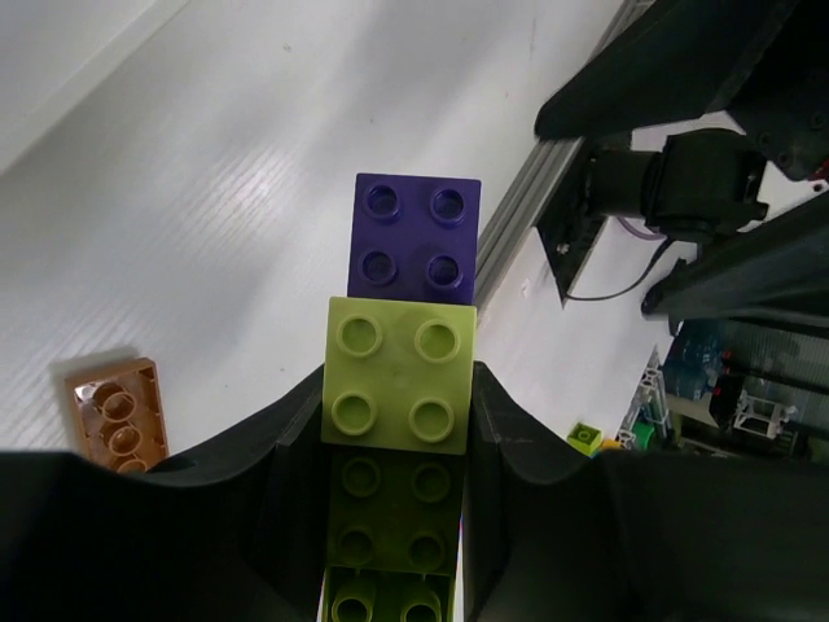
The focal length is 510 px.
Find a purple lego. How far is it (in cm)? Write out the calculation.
Location: (416, 223)
Edge pixels: (352, 234), (476, 242)
Apparent size = √((476 − 352)² + (242 − 234)²) = 124 px
True size ≈ 3.1 cm
Depth = focal length × true size / apparent size = 510 × 3.1 / 124 = 12.8 cm
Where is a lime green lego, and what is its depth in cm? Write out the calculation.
Location: (398, 357)
Edge pixels: (392, 449), (403, 302)
Apparent size = √((403 − 392)² + (449 − 302)²) = 147 px
True size ≈ 3.1 cm
Depth = focal length × true size / apparent size = 510 × 3.1 / 147 = 10.8 cm
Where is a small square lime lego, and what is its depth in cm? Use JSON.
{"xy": [395, 499], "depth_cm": 11.3}
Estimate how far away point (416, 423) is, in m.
0.11
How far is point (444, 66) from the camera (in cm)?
32.1
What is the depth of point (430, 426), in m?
0.11
